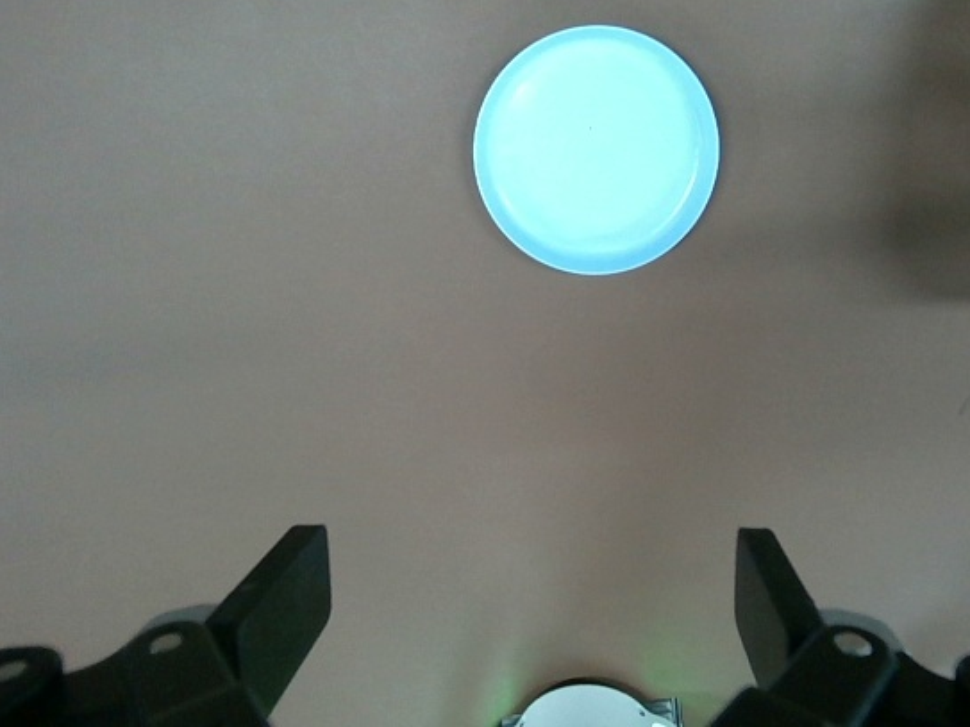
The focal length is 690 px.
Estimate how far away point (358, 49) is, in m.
0.52
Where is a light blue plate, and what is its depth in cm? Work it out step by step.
Pixel: (595, 129)
Opposite edges: (509, 237), (683, 63)
Size in pixels = sqrt((683 - 509)**2 + (237 - 63)**2) = 246 px
Physical size ~ 18.6 cm
Distance from the camera = focal length * physical size / size in pixels = 690 * 18.6 / 246 = 52.2 cm
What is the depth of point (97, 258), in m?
0.57
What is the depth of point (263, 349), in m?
0.59
